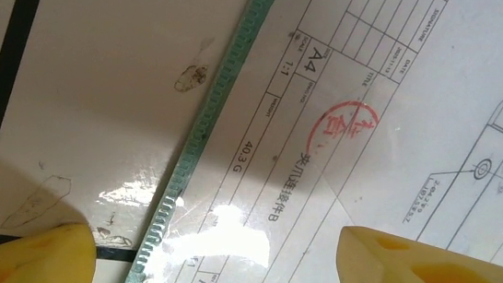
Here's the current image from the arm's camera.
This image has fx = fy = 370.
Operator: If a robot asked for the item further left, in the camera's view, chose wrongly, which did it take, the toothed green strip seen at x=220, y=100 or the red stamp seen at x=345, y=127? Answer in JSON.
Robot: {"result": "the red stamp"}
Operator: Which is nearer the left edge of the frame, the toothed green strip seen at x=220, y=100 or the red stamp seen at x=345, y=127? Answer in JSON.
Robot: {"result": "the toothed green strip"}
